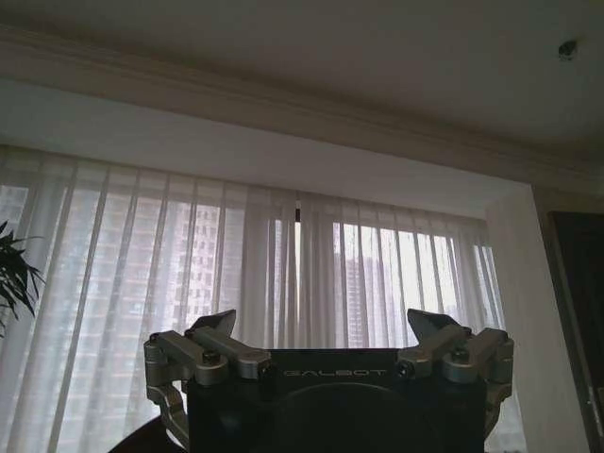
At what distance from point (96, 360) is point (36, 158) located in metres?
1.251

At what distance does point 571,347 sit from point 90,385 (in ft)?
8.576

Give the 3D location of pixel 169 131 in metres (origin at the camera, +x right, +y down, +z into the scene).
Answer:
(-0.672, -0.494, 1.868)

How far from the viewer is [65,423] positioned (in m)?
1.898

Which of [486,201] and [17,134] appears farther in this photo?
[486,201]

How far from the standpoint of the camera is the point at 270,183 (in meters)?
2.481

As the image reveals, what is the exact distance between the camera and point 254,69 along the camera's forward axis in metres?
1.766

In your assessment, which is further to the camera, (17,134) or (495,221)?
(495,221)

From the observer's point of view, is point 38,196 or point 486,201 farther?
point 486,201

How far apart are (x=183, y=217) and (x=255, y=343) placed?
932 mm

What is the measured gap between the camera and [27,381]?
1908mm

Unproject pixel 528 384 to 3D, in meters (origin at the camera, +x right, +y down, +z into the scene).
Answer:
(1.371, 0.940, 2.243)

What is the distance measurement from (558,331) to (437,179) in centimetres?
110.6

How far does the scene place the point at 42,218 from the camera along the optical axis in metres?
2.173

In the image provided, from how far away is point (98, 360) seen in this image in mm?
2030

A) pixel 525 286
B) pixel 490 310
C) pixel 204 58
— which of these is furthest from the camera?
pixel 490 310

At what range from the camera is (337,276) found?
270.8 cm

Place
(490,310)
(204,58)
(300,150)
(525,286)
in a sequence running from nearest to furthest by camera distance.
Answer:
(204,58) < (300,150) < (525,286) < (490,310)

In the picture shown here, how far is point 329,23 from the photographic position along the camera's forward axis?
1.516m

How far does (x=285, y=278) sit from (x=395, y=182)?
972 millimetres

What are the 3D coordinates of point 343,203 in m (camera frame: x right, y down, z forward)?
(0.311, -0.209, 2.924)

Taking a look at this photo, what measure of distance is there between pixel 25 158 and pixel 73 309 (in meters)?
0.951

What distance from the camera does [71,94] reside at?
5.236 feet
